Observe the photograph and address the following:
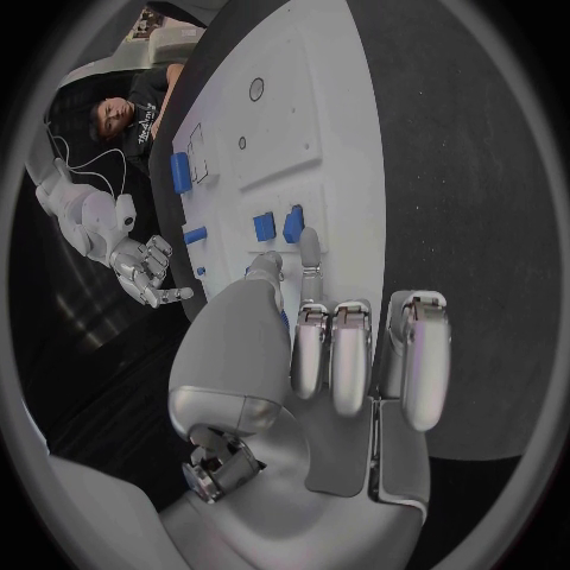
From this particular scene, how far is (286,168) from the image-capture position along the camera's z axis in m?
0.137

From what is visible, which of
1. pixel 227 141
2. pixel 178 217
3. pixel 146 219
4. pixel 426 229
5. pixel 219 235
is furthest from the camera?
pixel 146 219

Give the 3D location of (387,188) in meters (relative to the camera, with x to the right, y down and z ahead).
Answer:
(0.079, -0.061, 0.104)

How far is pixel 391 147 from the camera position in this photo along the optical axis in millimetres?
92

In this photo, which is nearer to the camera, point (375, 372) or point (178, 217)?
point (375, 372)

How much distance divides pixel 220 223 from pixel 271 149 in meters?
0.141

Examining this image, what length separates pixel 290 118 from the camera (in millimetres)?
116

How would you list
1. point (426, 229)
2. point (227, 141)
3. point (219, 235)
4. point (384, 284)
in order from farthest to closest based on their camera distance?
point (219, 235), point (227, 141), point (384, 284), point (426, 229)

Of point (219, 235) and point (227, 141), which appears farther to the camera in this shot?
point (219, 235)

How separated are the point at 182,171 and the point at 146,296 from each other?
18.6 centimetres

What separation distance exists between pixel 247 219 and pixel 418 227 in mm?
182

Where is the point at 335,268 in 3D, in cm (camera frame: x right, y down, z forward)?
(4.7, -1.2, 15.4)

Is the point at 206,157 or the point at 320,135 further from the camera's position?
the point at 206,157

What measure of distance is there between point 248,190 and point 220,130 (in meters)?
0.094

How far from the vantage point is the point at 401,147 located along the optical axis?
0.087 meters

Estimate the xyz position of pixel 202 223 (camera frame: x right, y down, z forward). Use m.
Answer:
(-0.150, -0.085, 0.252)

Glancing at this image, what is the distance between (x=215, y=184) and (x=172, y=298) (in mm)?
179

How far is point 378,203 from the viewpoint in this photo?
111 mm

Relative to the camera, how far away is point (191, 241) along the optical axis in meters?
0.232

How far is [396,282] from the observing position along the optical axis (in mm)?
124

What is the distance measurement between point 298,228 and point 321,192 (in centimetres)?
3.2

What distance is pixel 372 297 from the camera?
140mm

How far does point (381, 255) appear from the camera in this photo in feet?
0.402
